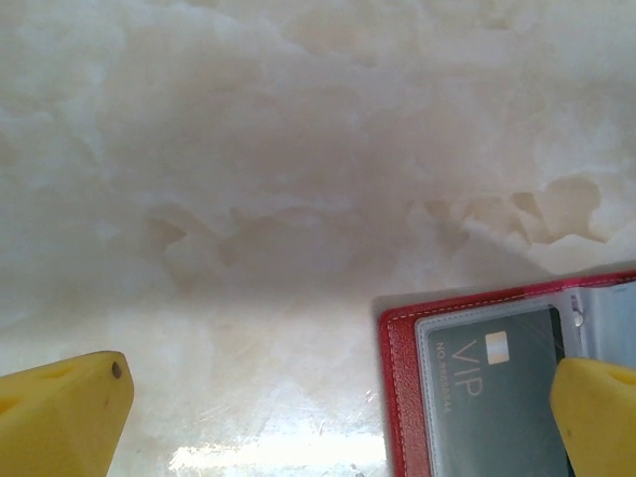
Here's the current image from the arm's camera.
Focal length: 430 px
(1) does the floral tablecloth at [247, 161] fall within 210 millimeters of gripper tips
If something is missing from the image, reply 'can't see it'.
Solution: can't see it
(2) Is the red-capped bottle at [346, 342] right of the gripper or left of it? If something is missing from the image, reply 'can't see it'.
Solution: can't see it
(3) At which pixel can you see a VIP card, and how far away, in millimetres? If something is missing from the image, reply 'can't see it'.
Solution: [475, 373], 160 millimeters
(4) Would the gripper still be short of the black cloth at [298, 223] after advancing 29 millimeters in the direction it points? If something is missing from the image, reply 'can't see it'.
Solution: can't see it
